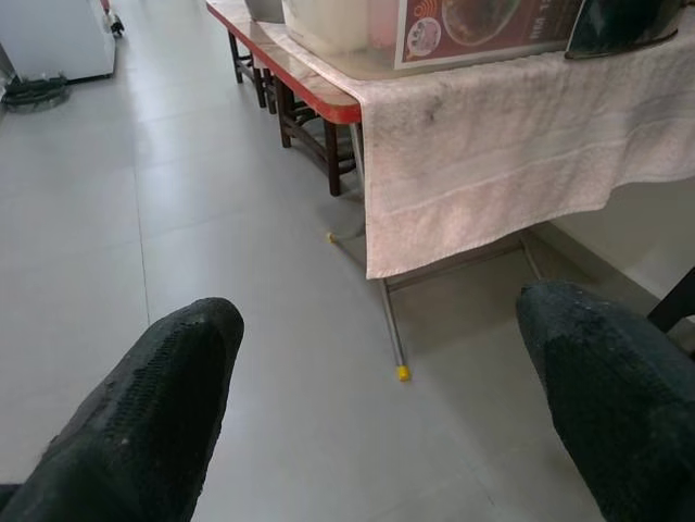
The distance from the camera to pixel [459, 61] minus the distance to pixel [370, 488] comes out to -40.1 cm.
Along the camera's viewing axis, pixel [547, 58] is 47.7 cm out.
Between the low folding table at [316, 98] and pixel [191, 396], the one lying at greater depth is the low folding table at [316, 98].
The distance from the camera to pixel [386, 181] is 50.6 cm.
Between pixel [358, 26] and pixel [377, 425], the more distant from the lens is pixel [377, 425].
